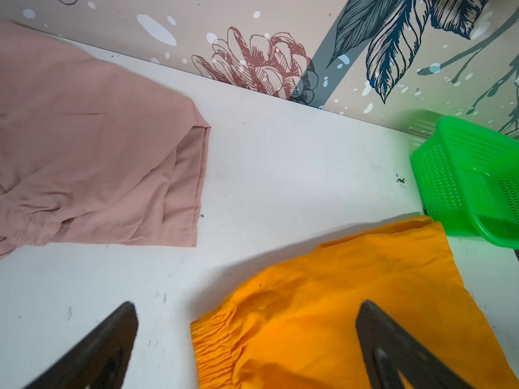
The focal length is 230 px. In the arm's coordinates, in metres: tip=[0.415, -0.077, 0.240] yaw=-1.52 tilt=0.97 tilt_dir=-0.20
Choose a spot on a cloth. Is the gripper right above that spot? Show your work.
Cloth: at (67, 149)
Where the gripper would land: (182, 306)
Gap right in the picture ≈ -0.160 m
Gap up in the picture ≈ 0.162 m
Picture right, in the arm's axes = (cos(yaw), sin(yaw)) = (cos(-1.52), sin(-1.52)) = (0.051, -0.999)
Picture up, in the arm's axes = (-sin(yaw), cos(yaw)) = (0.999, 0.051)
Move = gap right · picture right + gap up · picture up = -0.160 · (0.051, -0.999) + 0.162 · (0.999, 0.051) = (0.154, 0.168) m
Target = tip + move = (0.415, -0.077) + (0.154, 0.168) = (0.569, 0.091) m
Distance to move = √(0.154² + 0.168²) = 0.228 m
Lined up (within 0.02 m)? 0.228 ≥ 0.02, so no
